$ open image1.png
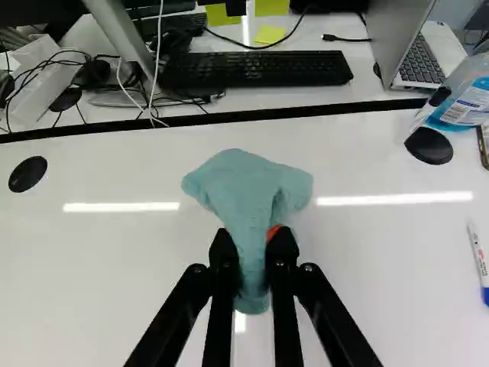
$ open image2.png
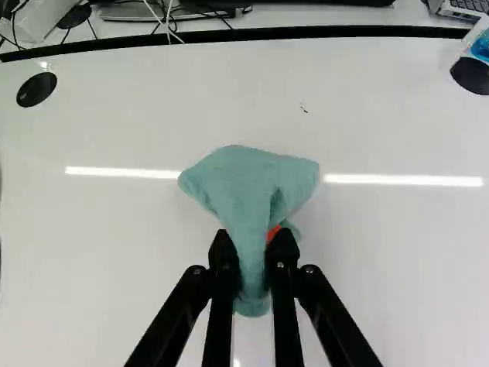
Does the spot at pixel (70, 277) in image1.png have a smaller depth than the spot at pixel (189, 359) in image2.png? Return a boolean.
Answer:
False
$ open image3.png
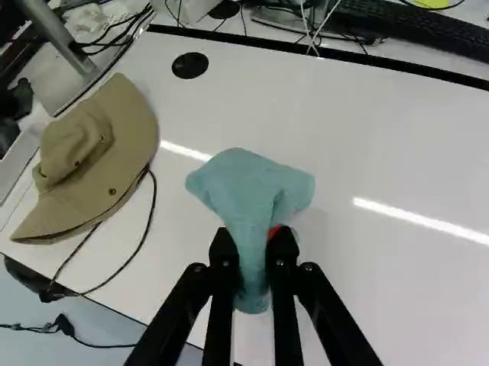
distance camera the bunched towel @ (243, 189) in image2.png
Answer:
170 mm.
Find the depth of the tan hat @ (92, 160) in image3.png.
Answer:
320 mm.
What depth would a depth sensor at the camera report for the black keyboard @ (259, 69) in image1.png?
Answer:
415 mm.
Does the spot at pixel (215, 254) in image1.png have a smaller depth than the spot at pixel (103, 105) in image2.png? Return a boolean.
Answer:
True
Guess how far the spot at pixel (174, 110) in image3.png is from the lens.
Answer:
388 mm.
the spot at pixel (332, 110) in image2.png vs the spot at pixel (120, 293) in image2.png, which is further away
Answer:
The spot at pixel (332, 110) in image2.png.
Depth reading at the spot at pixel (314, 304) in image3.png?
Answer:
108 mm.
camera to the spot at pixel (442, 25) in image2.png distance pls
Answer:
344 mm.
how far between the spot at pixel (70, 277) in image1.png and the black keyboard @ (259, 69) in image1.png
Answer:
536 mm.
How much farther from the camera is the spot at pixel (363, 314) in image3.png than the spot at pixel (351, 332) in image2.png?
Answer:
167 mm.
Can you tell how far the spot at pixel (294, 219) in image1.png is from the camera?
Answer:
305 mm.
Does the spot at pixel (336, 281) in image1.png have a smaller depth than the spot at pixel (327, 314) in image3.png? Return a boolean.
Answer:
False
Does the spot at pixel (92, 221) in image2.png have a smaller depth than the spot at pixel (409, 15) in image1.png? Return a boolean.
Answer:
True
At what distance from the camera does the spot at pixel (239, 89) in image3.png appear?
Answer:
399 mm.
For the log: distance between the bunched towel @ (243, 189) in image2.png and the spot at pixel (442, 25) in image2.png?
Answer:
539 mm.
